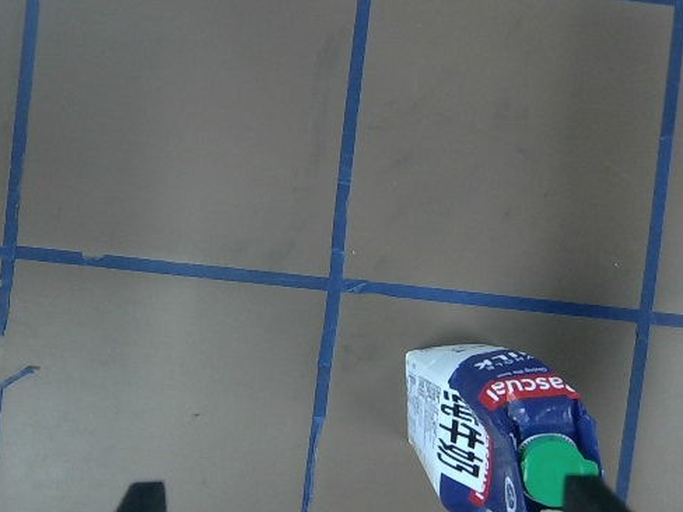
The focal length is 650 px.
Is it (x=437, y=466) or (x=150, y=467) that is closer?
(x=437, y=466)

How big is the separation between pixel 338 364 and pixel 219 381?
0.09 meters

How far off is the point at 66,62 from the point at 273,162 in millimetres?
172

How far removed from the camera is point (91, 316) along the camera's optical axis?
0.49 meters

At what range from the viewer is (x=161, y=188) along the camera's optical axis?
1.594 ft

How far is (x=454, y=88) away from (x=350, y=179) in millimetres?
103

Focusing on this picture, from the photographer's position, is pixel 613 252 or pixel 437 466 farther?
pixel 613 252

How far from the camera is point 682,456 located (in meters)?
0.52

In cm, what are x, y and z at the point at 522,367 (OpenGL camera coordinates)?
(9.8, -6.0, -35.7)

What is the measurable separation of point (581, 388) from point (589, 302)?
0.07m

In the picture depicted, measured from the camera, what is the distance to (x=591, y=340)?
50.8 centimetres

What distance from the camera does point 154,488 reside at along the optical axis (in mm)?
140

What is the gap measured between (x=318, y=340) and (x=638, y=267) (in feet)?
0.82

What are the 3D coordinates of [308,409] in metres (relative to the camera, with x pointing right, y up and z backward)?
(-0.025, -0.118, -0.498)

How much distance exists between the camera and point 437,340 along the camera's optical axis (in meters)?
0.50

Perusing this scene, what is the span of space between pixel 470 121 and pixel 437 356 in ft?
0.59

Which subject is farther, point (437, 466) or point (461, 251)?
point (461, 251)

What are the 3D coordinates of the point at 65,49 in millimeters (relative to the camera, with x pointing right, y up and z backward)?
(-207, 155, -478)

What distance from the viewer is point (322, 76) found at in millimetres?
489

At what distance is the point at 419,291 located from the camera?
19.66 inches

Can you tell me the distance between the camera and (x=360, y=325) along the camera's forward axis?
49.8 centimetres
